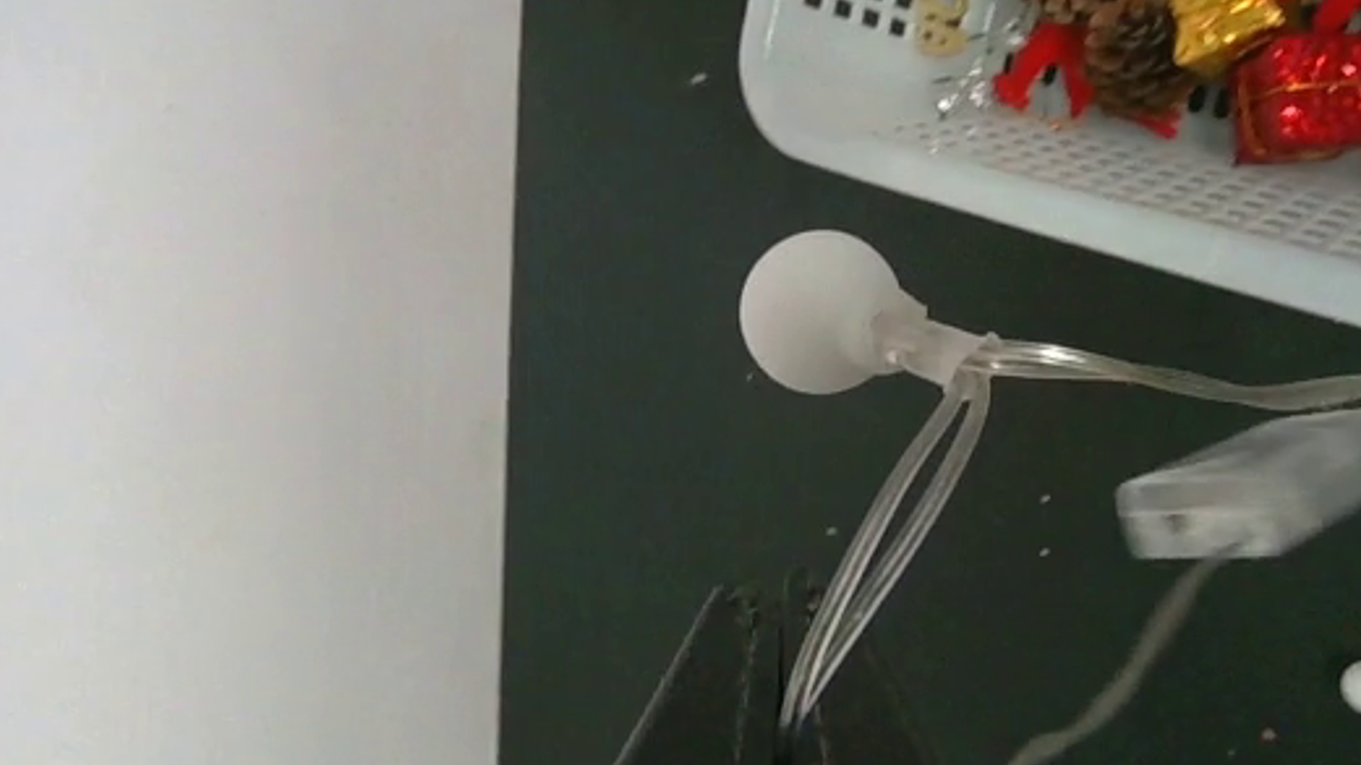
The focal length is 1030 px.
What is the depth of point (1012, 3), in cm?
39.2
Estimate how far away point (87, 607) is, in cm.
42.6
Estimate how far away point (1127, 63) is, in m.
0.34
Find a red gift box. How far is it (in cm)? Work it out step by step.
Pixel: (1310, 92)
Endpoints: (1304, 31), (1313, 156)
Span in pixels = sqrt((1313 - 1304)^2 + (156 - 31)^2) = 125 px
Physical span ≈ 3.7 cm
Depth = focal length * physical span / span in pixels = 1030 * 3.7 / 125 = 30.5 cm
